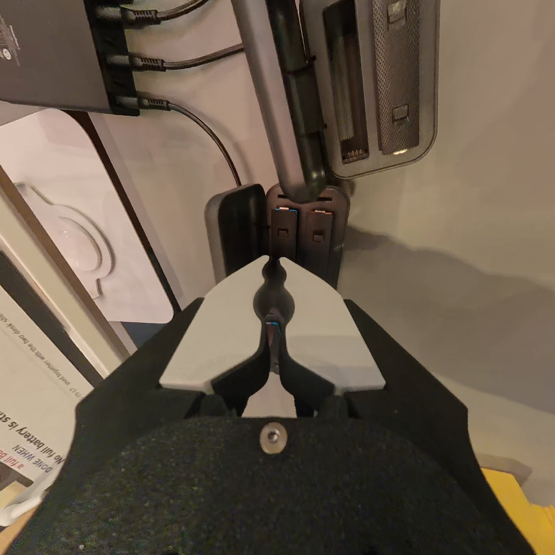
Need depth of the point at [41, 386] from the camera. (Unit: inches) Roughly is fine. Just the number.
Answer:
6
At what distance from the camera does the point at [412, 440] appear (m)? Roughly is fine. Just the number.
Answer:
0.05
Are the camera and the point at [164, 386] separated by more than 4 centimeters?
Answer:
yes
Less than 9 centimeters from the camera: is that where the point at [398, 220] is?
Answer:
no
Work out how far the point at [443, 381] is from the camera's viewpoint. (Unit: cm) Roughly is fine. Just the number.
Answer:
23
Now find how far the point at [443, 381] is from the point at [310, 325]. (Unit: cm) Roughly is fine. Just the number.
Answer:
23
